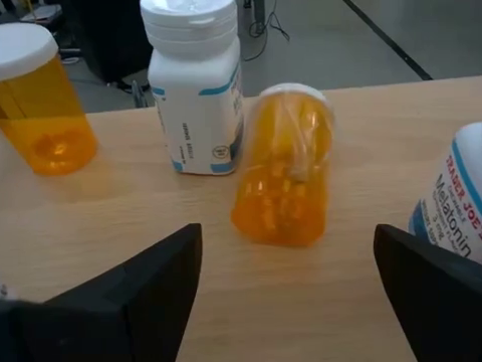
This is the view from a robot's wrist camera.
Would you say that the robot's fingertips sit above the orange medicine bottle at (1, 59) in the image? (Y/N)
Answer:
N.
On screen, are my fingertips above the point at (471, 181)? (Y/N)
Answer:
N.
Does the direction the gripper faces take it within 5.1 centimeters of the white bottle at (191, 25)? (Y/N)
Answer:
N
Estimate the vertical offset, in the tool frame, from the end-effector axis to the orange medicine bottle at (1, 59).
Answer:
The TCP, moving up or down in the gripper's own frame to center on the orange medicine bottle at (1, 59), needs to go 0.058 meters up.
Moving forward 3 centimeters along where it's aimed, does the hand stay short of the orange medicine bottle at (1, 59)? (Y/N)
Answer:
Y
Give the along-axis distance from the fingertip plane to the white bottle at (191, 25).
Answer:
The forward offset of the white bottle at (191, 25) from the gripper's fingertips along the gripper's pointing direction is 0.042 meters.
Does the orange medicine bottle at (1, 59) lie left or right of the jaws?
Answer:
Relative to the end effector, the orange medicine bottle at (1, 59) falls on the left.
